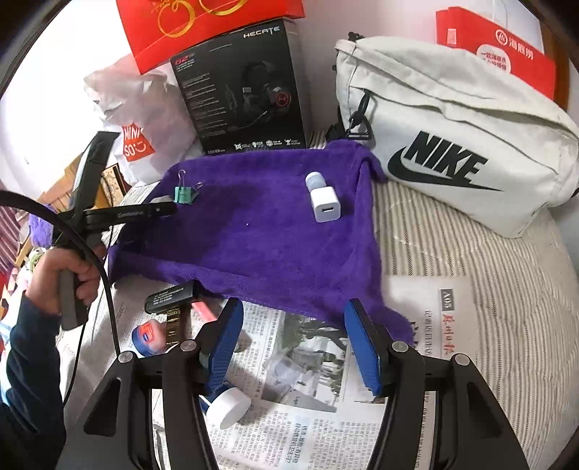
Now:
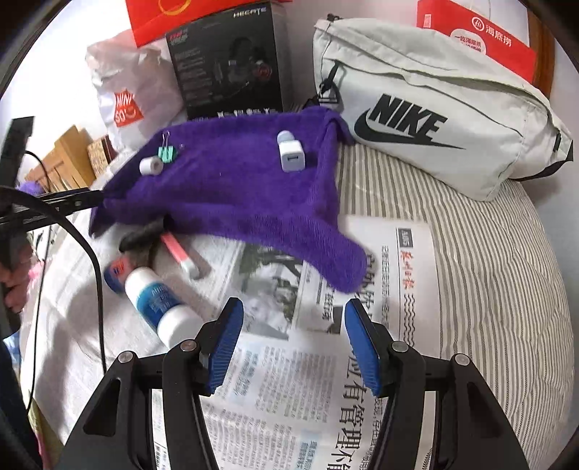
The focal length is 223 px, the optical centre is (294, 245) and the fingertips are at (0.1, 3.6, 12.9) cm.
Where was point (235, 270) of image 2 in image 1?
[277, 343]
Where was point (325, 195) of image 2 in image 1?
[366, 256]
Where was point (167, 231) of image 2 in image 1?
[198, 299]
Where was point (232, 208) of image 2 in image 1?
[267, 278]
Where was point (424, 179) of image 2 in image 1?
[460, 220]
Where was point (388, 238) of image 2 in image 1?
[431, 301]
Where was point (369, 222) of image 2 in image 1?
[411, 284]
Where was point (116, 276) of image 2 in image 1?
[146, 342]
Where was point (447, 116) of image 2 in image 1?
[487, 157]
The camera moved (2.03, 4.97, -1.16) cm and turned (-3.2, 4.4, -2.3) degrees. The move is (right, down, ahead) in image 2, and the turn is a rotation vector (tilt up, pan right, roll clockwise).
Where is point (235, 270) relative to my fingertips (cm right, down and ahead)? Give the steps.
Match in image 1: (277, 343)
Lens distortion: too large to triangulate
Estimated depth ≈ 18.7 cm
Right of the camera = (x − centre x) × depth / focal length = (235 − 294) × 18.7 / 223 = -4.9 cm
Down from the camera = (y − centre y) × depth / focal length = (270 − 245) × 18.7 / 223 = 2.1 cm
Offset = (right, down, depth) − fingertips = (-4.9, 2.1, 18.7) − (0.1, 3.6, 12.9) = (-5.0, -1.5, 5.8) cm
Would closing now pinch that exact spot? no
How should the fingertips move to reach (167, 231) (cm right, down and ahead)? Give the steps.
Match in image 1: (198, 299)
Lens distortion: too large to triangulate
Estimated depth ≈ 20.0 cm
Right of the camera ≈ -12.8 cm
Down from the camera ≈ -1.4 cm
Offset = (right, down, depth) − fingertips = (-12.8, -1.4, 20.0) − (0.1, 3.6, 12.9) = (-12.9, -5.0, 7.1) cm
Would closing now pinch that exact spot? no
